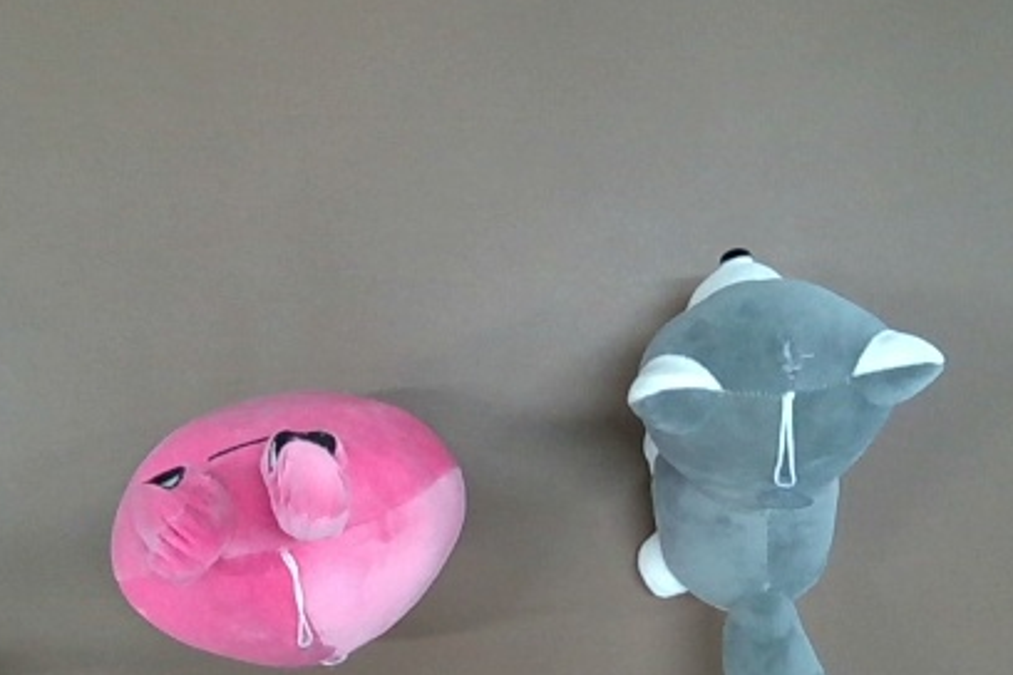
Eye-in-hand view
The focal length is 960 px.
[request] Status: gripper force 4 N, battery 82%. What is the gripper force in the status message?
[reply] 4 N
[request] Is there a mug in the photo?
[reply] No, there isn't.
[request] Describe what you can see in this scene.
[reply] Two soft plush toys rest on a plain grey-brown surface. On the left is a rounded pink one with two small stubby parts sticking out, and on the right is a grey and white animal with pointed ears and a tail. Each has a thin white loop of string attached.
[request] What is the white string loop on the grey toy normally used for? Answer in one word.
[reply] Hanging
[request] Would the pink toy at pixel (291, 527) go between two walls 30cm apart?
[reply] yes
